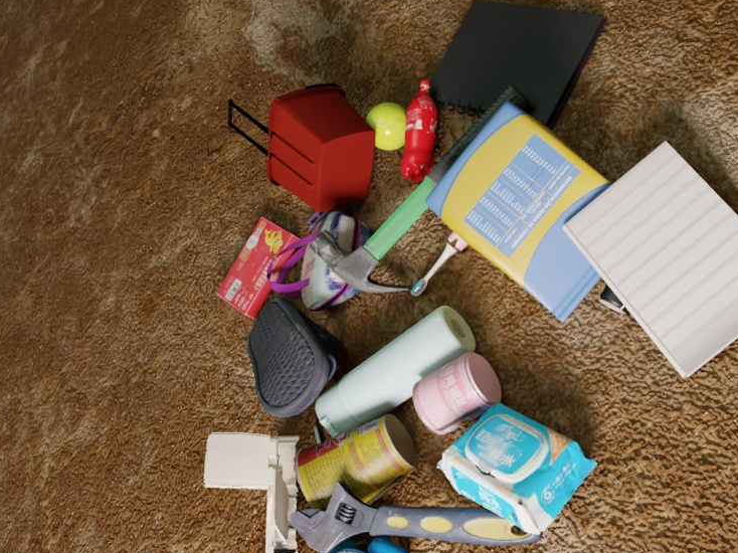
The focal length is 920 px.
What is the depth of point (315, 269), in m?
1.22
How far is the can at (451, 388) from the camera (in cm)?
100.7
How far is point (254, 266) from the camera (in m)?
1.33
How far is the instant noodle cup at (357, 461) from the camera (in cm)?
103.4
